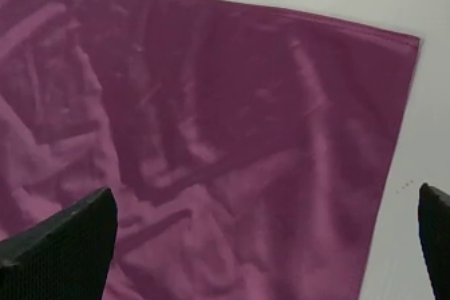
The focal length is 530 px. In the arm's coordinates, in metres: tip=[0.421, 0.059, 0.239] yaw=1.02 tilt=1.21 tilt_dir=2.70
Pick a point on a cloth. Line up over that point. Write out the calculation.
Cloth: at (237, 125)
Going straight down, the gripper lands at: (358, 259)
Gap right in the image ≈ -0.087 m
Gap up in the image ≈ 0.104 m
Image right, in the arm's axes = (cos(yaw), sin(yaw)) = (cos(1.02), sin(1.02)) = (0.523, 0.852)
Image up, in the arm's axes = (-sin(yaw), cos(yaw)) = (-0.852, 0.523)
Move = gap right × image right + gap up × image up = -0.087 × (0.523, 0.852) + 0.104 × (-0.852, 0.523) = (-0.134, -0.020) m
Goal = tip + move = (0.421, 0.059) + (-0.134, -0.020) = (0.287, 0.039) m
Distance to move = √((-0.134)² + (-0.020)²) = 0.135 m
Already lined up (within 0.02 m)? 0.135 ≥ 0.02, so no
